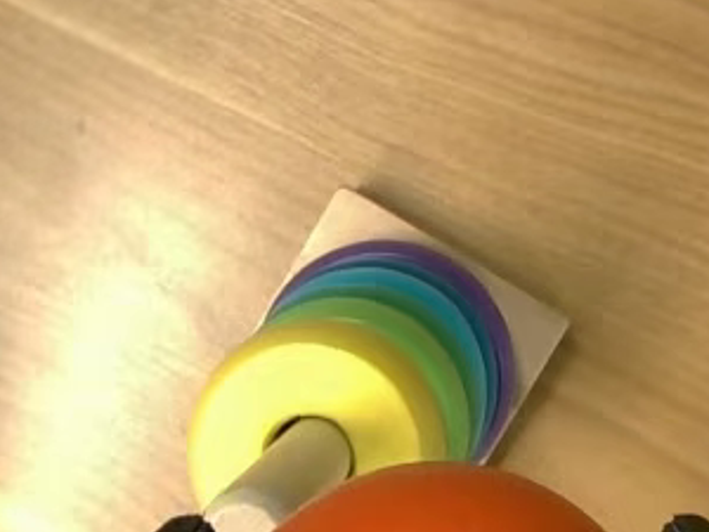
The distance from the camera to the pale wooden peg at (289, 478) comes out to 146 mm.
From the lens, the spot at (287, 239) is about 313 mm away.
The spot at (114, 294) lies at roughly 324 mm from the camera.
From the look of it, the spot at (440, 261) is 274 mm from the camera.
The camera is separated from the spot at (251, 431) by 175 mm.
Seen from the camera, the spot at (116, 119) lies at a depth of 322 mm.
